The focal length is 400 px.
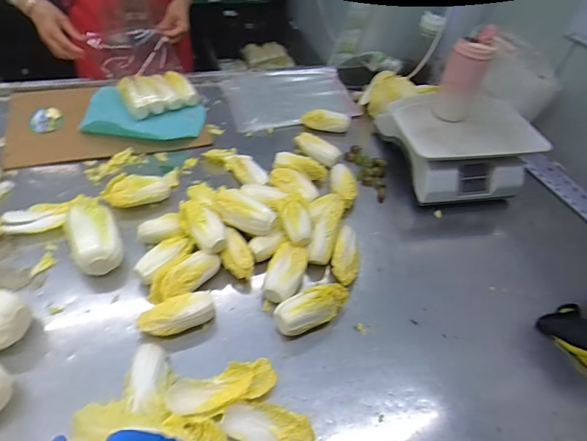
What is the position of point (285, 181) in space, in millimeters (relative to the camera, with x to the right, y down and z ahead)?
(-17, -79, 821)

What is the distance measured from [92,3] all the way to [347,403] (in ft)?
3.86

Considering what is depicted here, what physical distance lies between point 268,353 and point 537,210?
0.68 metres

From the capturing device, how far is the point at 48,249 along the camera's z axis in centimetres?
69.7

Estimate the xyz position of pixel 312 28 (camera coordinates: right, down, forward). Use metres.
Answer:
(0.075, -0.749, 1.568)

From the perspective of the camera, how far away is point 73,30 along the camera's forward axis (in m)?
0.99

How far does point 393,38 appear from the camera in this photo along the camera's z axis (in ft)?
3.95

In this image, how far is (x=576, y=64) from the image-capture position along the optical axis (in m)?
0.94

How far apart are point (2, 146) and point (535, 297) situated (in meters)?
1.11

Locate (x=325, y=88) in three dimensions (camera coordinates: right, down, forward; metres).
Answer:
(0.091, -0.381, 1.163)

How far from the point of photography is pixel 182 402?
516 mm

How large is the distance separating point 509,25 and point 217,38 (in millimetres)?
1293

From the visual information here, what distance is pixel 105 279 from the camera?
2.192 feet

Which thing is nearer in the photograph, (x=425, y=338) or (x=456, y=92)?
(x=425, y=338)

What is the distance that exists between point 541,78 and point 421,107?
12.47 inches

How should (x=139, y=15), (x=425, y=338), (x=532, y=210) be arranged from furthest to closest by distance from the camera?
(x=139, y=15), (x=532, y=210), (x=425, y=338)

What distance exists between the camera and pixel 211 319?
62.8 cm

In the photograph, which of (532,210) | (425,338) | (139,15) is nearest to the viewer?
(425,338)

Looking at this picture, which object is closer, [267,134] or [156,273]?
[156,273]

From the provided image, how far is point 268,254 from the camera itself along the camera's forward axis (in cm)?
69.9

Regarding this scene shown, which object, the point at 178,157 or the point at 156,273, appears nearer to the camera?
the point at 156,273

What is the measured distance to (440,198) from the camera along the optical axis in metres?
0.83

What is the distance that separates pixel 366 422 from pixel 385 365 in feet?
0.31
